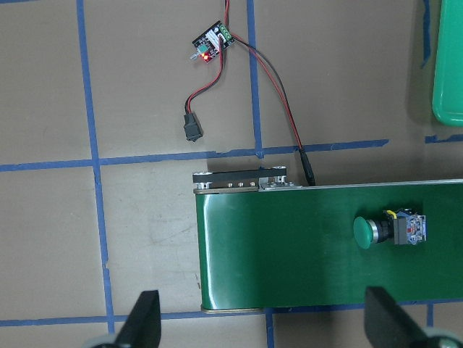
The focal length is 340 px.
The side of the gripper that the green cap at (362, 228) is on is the right.
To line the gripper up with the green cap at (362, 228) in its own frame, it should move 14.2 cm right and 3.5 cm down.
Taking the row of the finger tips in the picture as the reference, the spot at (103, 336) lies below it.
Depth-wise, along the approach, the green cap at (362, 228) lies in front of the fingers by 24.4 cm.
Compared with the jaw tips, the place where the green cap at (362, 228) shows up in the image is higher.
